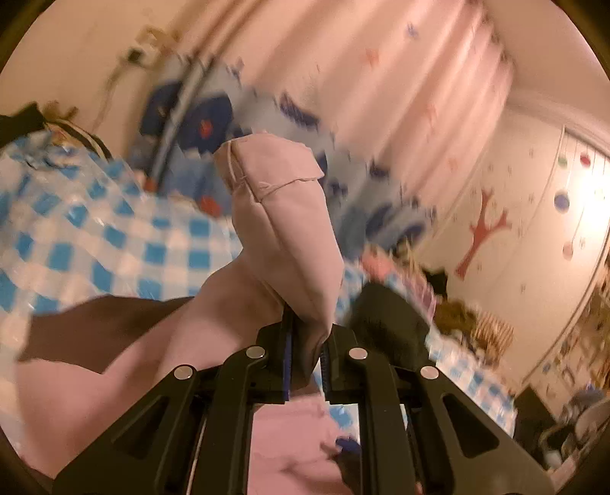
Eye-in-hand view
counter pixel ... Not found
the point at (366,310) observed depth ... 55.1 cm
nearest to cam (the point at (488,206)|the pink sleeve at (282,229)) ... The pink sleeve at (282,229)
camera range to the point at (296,89) ... 64.3 cm
